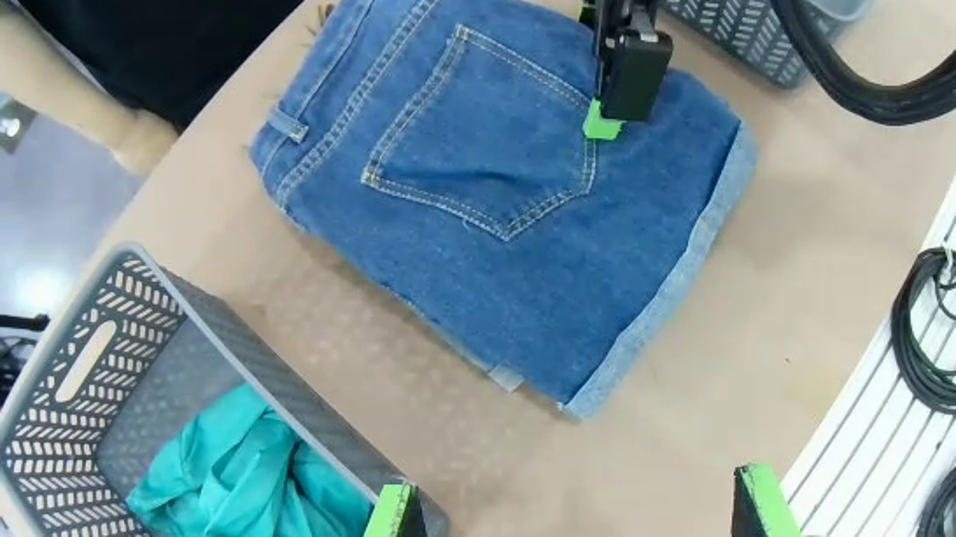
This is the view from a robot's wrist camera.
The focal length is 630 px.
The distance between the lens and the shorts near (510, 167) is 39.0 centimeters.
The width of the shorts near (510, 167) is 21.5 centimeters.
